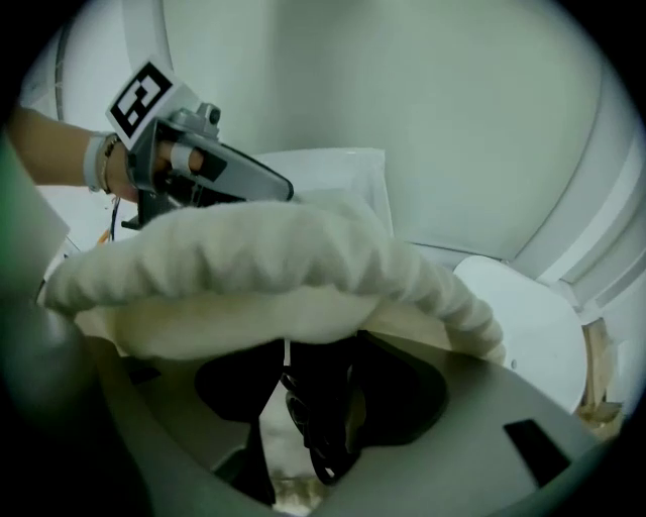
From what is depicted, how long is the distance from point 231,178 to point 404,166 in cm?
48.6

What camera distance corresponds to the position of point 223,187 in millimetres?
101

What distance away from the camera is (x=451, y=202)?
1.394 feet

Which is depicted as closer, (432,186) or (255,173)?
(255,173)

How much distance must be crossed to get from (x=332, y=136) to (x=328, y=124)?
3.7cm

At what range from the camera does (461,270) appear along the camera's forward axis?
29.0cm

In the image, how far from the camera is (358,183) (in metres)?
0.297

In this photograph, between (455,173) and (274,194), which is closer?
(274,194)

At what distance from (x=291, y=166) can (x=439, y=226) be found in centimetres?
58.0

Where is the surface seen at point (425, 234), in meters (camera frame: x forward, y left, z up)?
(0.565, -0.431, 0.093)

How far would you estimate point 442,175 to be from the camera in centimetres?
37.0

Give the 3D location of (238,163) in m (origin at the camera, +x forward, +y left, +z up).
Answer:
(0.093, 0.061, 0.069)

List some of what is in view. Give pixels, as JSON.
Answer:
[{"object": "dryer", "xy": [320, 429]}]

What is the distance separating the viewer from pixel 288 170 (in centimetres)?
34.1

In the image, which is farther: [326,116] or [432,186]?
[432,186]

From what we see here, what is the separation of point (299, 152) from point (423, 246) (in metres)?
0.609

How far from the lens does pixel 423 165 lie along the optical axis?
0.370 metres

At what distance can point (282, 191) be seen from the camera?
0.126 meters
